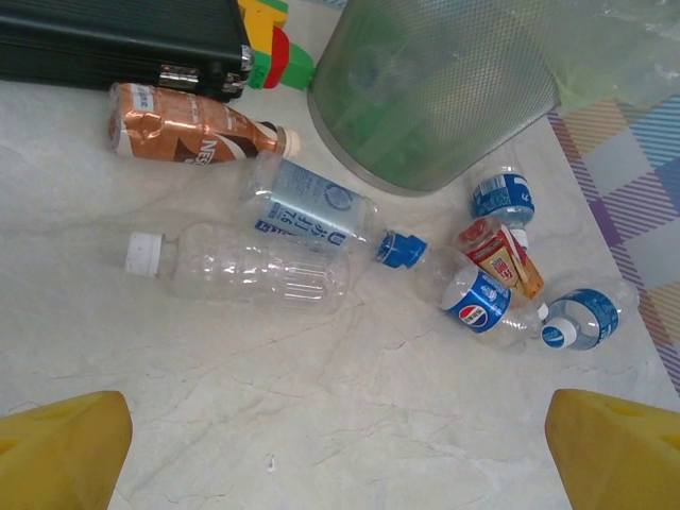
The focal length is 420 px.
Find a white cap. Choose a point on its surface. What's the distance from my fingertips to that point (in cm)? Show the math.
Where the fingertips would meet: at (337, 414), depth ≈ 9.3 cm
White cap: at (142, 259), depth ≈ 27.9 cm
Forward = object depth - fingertip depth = 27.9 - 9.3 = 18.6 cm
Right of the fingertips ≈ -12.9 cm
Down from the fingertips ≈ -3.3 cm
Distance = √(forward² + right² + down²) = √(18.6² + (-12.9)² + (-3.3)²) = 22.9 cm
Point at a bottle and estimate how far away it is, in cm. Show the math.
Location: (216, 262)
Edge pixels: (127, 252), (347, 277)
Span in pixels = √((347 - 127)² + (277 - 252)²) = 221 px
Physical span ≈ 15.7 cm
Distance = focal length × physical span / span in pixels = 420 × 15.7 / 221 = 29.8 cm
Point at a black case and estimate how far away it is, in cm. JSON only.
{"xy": [185, 45], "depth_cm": 34.2}
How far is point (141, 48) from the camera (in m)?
0.33
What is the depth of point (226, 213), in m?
0.37
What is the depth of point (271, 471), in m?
0.30
